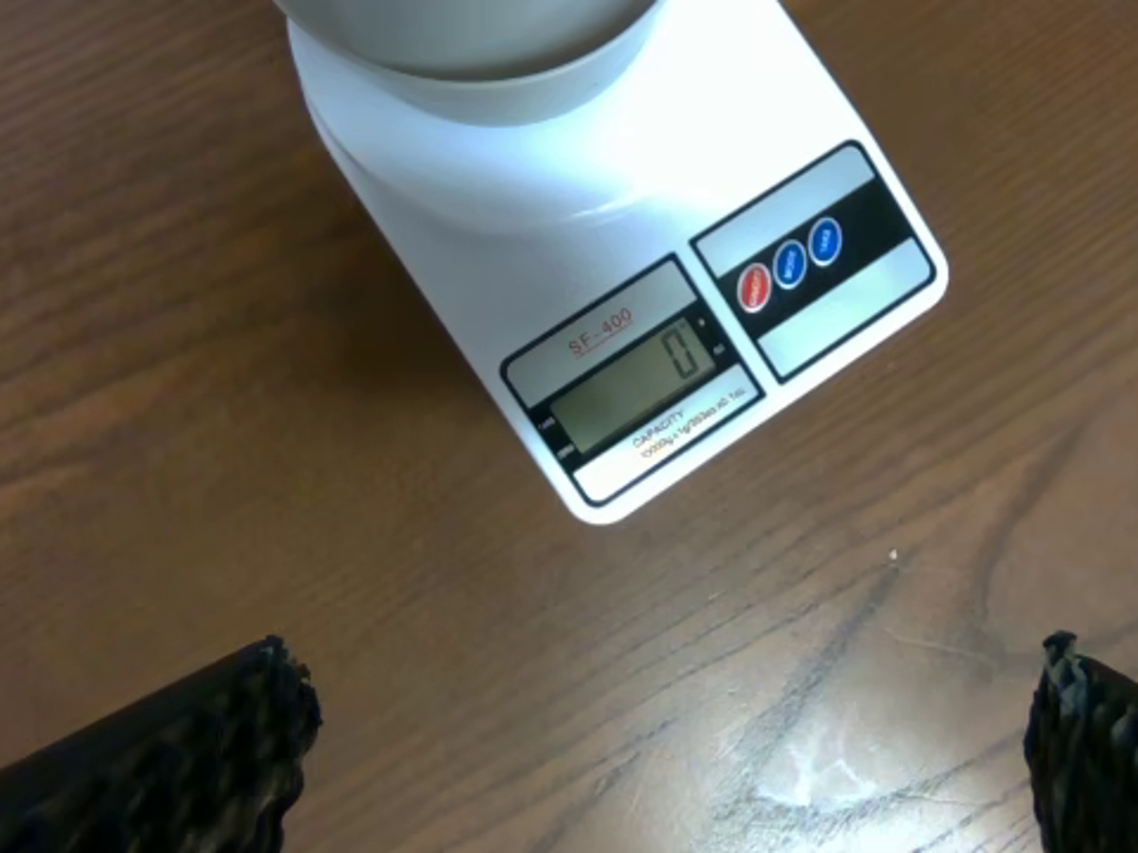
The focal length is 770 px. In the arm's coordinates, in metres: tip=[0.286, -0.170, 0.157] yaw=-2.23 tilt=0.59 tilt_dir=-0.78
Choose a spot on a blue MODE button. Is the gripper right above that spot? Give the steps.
Blue MODE button: pixel (826, 238)
Spot straight below the gripper: (635, 590)
Error right in the picture ≈ 0.060 m
Error up in the picture ≈ 0.116 m
Picture right, in the arm's axes = (cos(yaw), sin(yaw)) = (cos(-2.23), sin(-2.23)) = (-0.612, -0.790)
Picture up, in the arm's axes = (-sin(yaw), cos(yaw)) = (0.790, -0.612)
Move = error right × picture right + error up × picture up = 0.060 × (-0.612, -0.790) + 0.116 × (0.790, -0.612) = (0.055, -0.118) m
Target = tip + move = (0.286, -0.170) + (0.055, -0.118) = (0.341, -0.288) m
Length of the move = √(0.055² + (-0.118)²) = 0.130 m
Lined up (within 0.02 m)? 0.130 ≥ 0.02, so no
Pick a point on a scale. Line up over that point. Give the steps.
Scale: pixel (667, 249)
Spot straight below the gripper: (635, 590)
Error right in the picture ≈ 0.007 m
Error up in the picture ≈ 0.110 m
Picture right, in the arm's axes = (cos(yaw), sin(yaw)) = (cos(-2.23), sin(-2.23)) = (-0.612, -0.790)
Picture up, in the arm's axes = (-sin(yaw), cos(yaw)) = (0.790, -0.612)
Move = error right × picture right + error up × picture up = 0.007 × (-0.612, -0.790) + 0.110 × (0.790, -0.612) = (0.083, -0.073) m
Target = tip + move = (0.286, -0.170) + (0.083, -0.073) = (0.369, -0.243) m
Length of the move = √(0.083² + (-0.073)²) = 0.111 m
Lined up before the move (within 0.02 m)? 0.111 ≥ 0.02, so no
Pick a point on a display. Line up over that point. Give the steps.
Display: pixel (667, 358)
Spot straight below the gripper: (635, 590)
Error right in the picture ≈ 0.008 m
Error up in the picture ≈ 0.075 m
Picture right, in the arm's axes = (cos(yaw), sin(yaw)) = (cos(-2.23), sin(-2.23)) = (-0.612, -0.790)
Picture up, in the arm's axes = (-sin(yaw), cos(yaw)) = (0.790, -0.612)
Move = error right × picture right + error up × picture up = 0.008 × (-0.612, -0.790) + 0.075 × (0.790, -0.612) = (0.054, -0.052) m
Target = tip + move = (0.286, -0.170) + (0.054, -0.052) = (0.340, -0.222) m
Length of the move = √(0.054² + (-0.052)²) = 0.075 m
Lined up before the move (within 0.02 m)? 0.075 ≥ 0.02, so no
